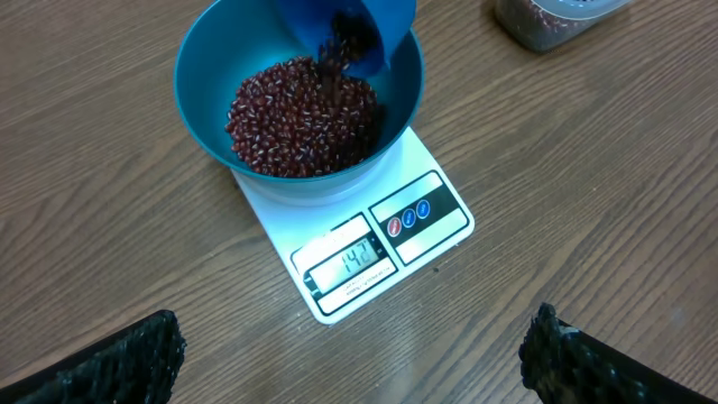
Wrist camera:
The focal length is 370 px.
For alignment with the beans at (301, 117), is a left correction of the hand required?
yes
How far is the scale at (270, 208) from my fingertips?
0.217 m
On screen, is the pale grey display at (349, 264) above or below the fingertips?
above
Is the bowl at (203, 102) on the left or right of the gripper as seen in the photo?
left
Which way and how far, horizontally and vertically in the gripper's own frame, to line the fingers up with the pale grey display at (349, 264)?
left 0.009 m / down 0.098 m
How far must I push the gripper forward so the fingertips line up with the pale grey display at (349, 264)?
0.167 m
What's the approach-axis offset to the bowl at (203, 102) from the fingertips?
0.198 m
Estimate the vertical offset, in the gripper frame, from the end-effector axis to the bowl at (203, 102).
up 0.022 m
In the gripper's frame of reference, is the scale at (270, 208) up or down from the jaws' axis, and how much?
down 0.062 m
